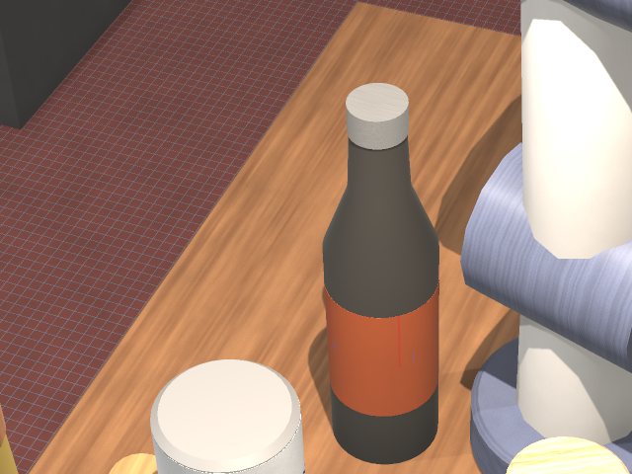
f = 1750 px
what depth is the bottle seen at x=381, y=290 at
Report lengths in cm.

88cm or so.

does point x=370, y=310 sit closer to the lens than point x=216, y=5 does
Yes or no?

yes

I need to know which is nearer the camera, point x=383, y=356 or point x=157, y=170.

Looks like point x=383, y=356.

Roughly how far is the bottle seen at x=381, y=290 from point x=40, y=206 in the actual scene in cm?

173cm

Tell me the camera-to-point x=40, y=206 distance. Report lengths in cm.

I'd say 255cm.

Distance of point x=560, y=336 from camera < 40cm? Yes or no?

no

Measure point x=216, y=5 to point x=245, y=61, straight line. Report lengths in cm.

I'd say 17cm.

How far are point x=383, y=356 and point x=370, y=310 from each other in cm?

Somewhere around 3cm.

